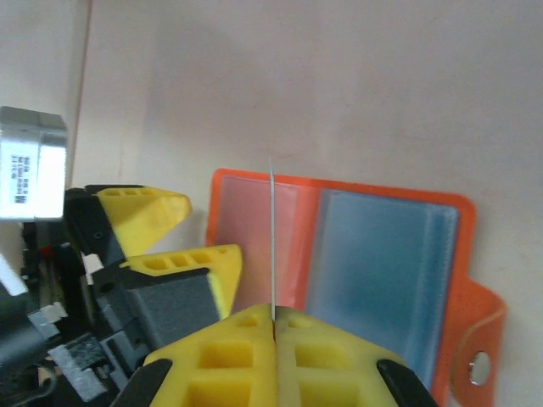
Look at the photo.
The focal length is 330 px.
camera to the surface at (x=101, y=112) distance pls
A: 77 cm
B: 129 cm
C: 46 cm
C
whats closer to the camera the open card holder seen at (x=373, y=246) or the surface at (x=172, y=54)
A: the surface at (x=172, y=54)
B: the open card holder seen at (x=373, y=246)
B
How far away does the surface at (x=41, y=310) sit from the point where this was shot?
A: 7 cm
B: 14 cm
B
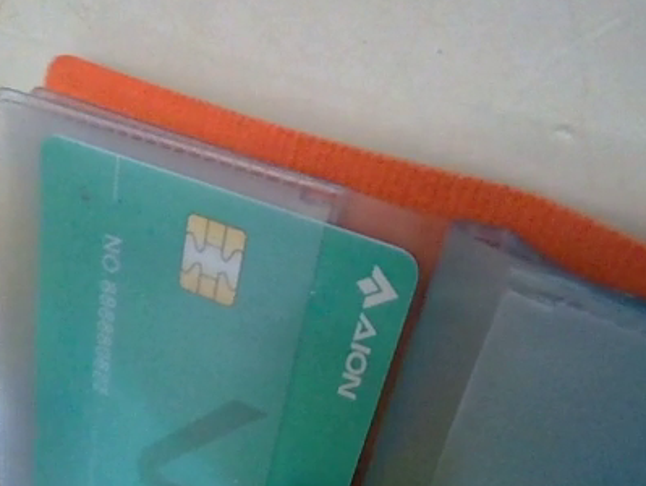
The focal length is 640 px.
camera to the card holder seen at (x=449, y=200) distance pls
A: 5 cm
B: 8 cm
B
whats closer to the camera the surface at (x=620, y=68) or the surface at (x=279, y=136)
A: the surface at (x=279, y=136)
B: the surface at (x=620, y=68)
B
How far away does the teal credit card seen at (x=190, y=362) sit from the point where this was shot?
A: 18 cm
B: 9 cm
B
